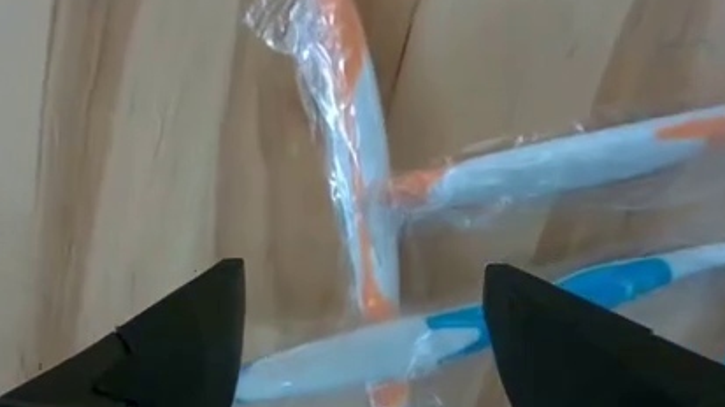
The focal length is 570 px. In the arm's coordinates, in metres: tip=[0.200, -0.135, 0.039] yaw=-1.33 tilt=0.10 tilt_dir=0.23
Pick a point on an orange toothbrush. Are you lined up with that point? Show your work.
Orange toothbrush: pixel (344, 128)
Where the gripper would land: (355, 229)
Offset right in the image ≈ -0.003 m
Offset up in the image ≈ 0.025 m
Image right, in the arm's axes = (cos(yaw), sin(yaw)) = (cos(-1.33), sin(-1.33)) = (0.238, -0.971)
Image up, in the arm's axes = (-sin(yaw), cos(yaw)) = (0.971, 0.238)
Move = offset right × image right + offset up × image up = -0.003 × (0.238, -0.971) + 0.025 × (0.971, 0.238) = (0.024, 0.009) m
New position = tip + move = (0.200, -0.135) + (0.024, 0.009) = (0.224, -0.126) m
Length of the move = √(0.024² + 0.009²) = 0.026 m
Lined up (within 0.02 m)? 0.026 ≥ 0.02, so no
